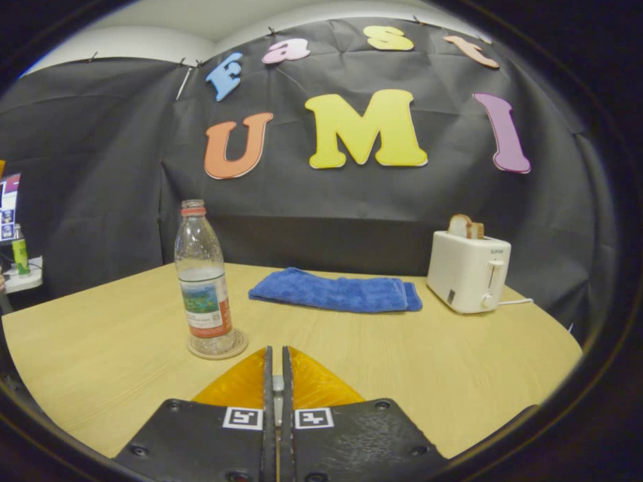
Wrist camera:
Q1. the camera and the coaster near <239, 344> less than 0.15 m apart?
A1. No

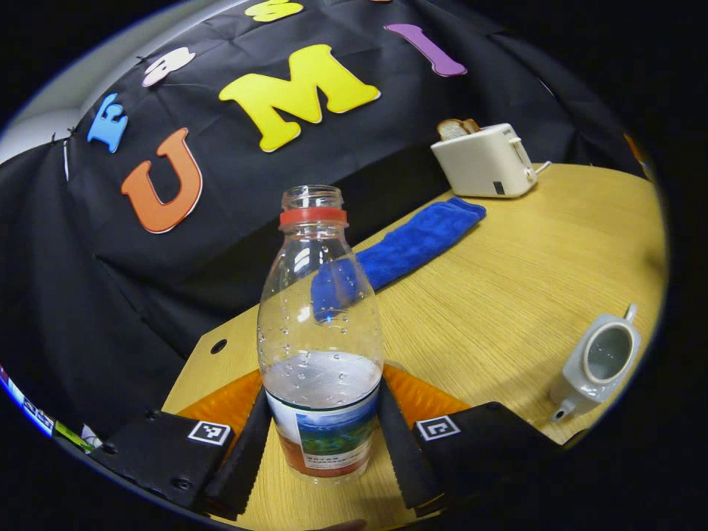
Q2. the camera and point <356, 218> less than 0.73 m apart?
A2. Yes

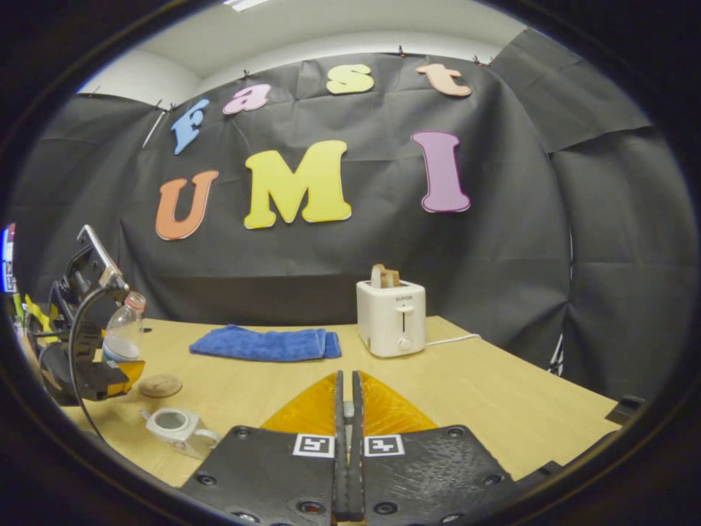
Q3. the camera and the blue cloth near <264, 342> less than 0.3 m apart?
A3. No

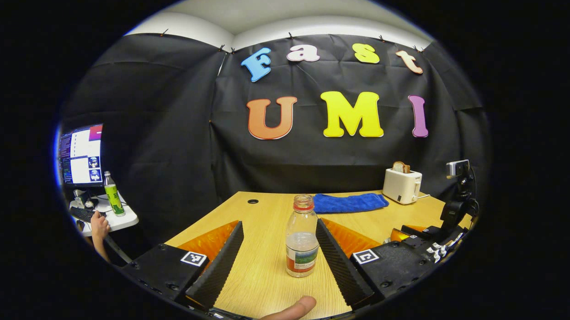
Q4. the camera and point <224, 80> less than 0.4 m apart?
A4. No

